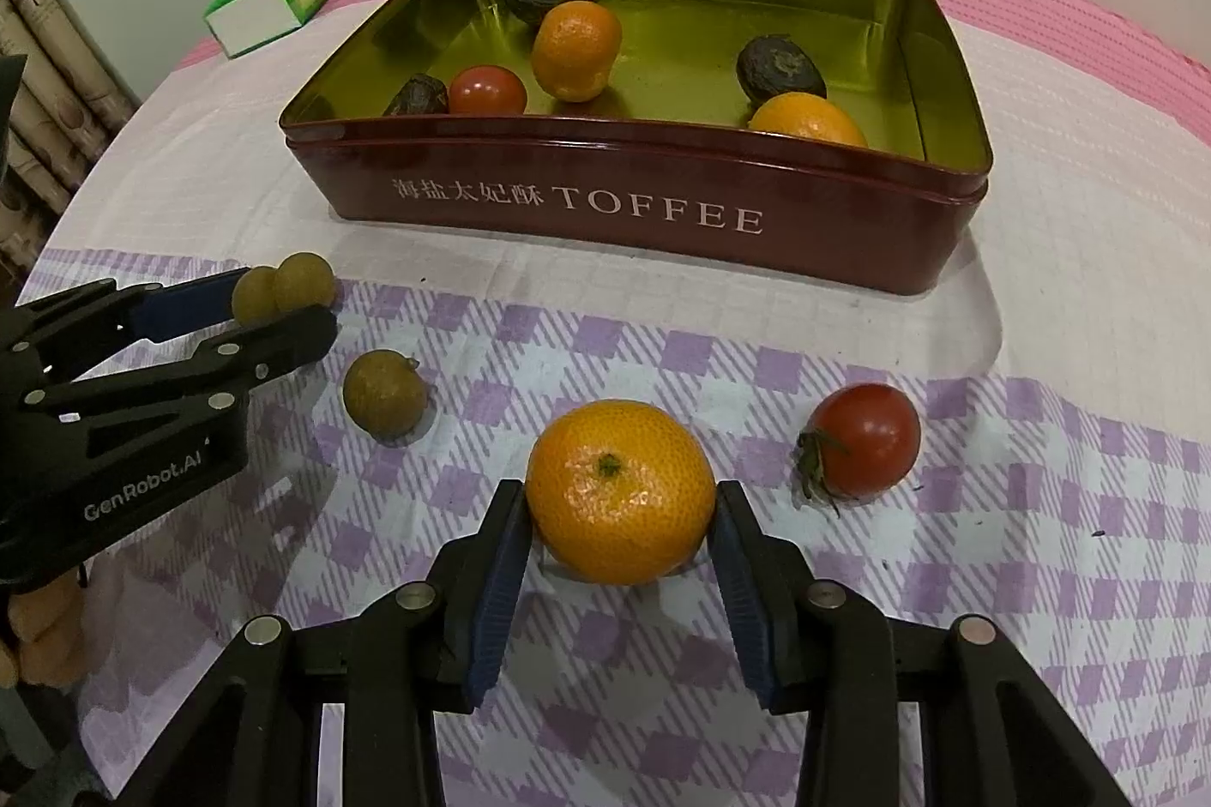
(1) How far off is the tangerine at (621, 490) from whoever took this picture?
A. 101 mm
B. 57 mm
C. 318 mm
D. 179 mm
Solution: A
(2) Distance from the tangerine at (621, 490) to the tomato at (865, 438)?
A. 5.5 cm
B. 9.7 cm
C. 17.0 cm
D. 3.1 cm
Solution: A
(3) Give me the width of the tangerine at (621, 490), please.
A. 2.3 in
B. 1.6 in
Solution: B
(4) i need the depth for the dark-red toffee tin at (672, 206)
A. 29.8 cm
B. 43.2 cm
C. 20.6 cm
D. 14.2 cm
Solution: D
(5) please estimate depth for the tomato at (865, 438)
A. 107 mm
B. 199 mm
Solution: A
